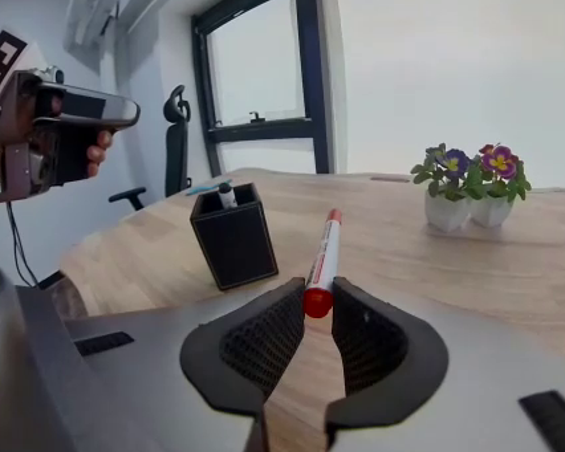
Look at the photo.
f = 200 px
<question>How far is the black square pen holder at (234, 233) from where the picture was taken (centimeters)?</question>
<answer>About 25.0 centimeters from the camera.</answer>
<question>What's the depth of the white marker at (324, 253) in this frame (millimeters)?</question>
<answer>It's roughly 128 millimeters from the lens.</answer>
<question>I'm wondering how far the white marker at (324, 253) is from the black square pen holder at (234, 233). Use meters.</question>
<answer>Looks like 0.149 meters.</answer>
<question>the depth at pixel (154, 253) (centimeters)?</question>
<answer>It's about 39.4 centimeters away.</answer>
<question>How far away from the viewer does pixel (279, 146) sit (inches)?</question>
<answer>Somewhere near 43.4 inches.</answer>
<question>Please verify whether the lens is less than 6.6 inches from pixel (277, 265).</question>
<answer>No</answer>
